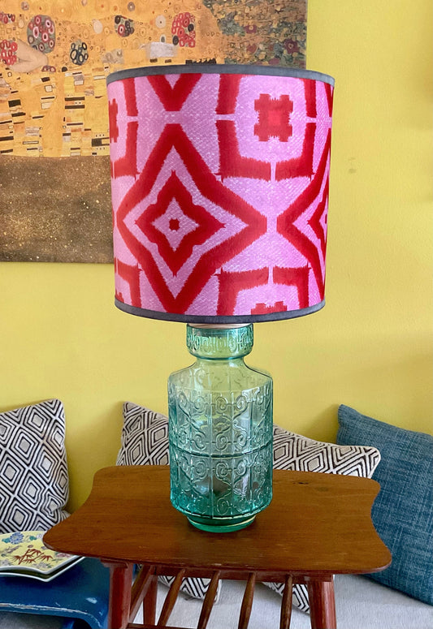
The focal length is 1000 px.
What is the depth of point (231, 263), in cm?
127.9
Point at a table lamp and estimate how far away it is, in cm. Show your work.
Pixel: (221, 252)
Edges: (218, 66), (221, 531)
Size in pixels = sqrt((221 - 218)^2 + (531 - 66)^2) = 465 px
True size ≈ 59.8 cm
Depth = focal length * true size / size in pixels = 1000 * 59.8 / 465 = 128.6 cm
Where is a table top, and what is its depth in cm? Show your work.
Pixel: (263, 545)
Edges: (51, 528), (375, 531)
Size in pixels = sqrt((375 - 51)^2 + (531 - 528)^2) = 324 px
True size ≈ 47.1 cm
Depth = focal length * true size / size in pixels = 1000 * 47.1 / 324 = 145.4 cm
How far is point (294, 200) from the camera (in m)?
1.297
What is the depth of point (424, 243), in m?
1.948
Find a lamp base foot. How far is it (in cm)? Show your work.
Pixel: (220, 523)
Edges: (191, 523), (250, 523)
Size in pixels = 250 - 191 = 59 px
True size ≈ 8.6 cm
Depth = focal length * true size / size in pixels = 1000 * 8.6 / 59 = 145.8 cm
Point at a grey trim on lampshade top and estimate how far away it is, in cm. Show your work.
Pixel: (218, 70)
Edges: (108, 75), (332, 78)
Size in pixels = sqrt((332 - 108)^2 + (78 - 75)^2) = 224 px
True size ≈ 27.7 cm
Depth = focal length * true size / size in pixels = 1000 * 27.7 / 224 = 123.7 cm
